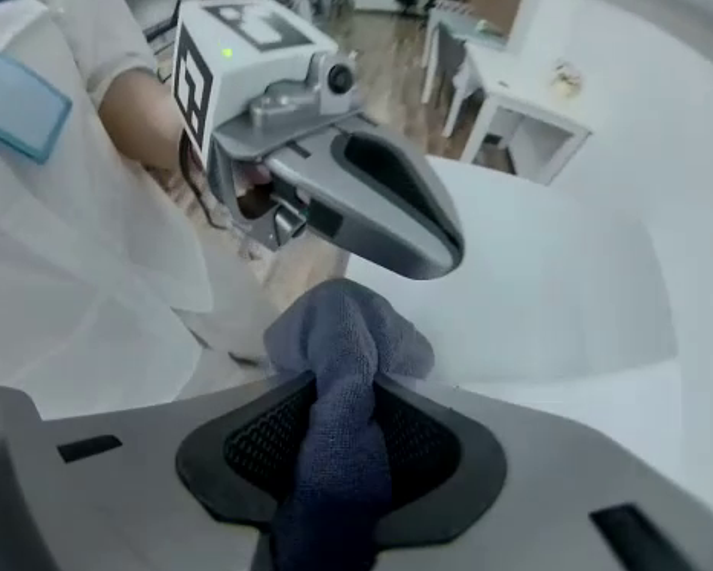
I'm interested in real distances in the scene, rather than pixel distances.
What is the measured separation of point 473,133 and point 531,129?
2.428ft

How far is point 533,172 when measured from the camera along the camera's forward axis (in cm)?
126.3

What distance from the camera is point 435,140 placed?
1.802 metres

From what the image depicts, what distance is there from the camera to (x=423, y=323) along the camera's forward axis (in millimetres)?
389

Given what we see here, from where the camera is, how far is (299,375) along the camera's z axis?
0.102 meters

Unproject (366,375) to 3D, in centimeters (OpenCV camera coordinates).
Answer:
(0.5, 4.1, 10.2)

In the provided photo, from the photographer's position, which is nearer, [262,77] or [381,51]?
[262,77]

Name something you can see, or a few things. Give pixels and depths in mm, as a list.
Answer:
- dark blue cloth (348, 334): 109 mm

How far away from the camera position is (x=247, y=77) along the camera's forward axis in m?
0.073

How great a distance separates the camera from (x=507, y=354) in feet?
1.190

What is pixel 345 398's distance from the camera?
96 millimetres

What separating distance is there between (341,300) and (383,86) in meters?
3.135

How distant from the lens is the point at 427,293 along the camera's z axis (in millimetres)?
408

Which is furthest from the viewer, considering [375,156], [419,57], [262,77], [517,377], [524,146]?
[419,57]

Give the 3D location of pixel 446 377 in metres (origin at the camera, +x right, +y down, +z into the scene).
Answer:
(0.145, 0.149, 0.355)

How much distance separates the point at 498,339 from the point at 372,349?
36.3 cm

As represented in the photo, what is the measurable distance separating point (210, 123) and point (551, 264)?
60.5 cm
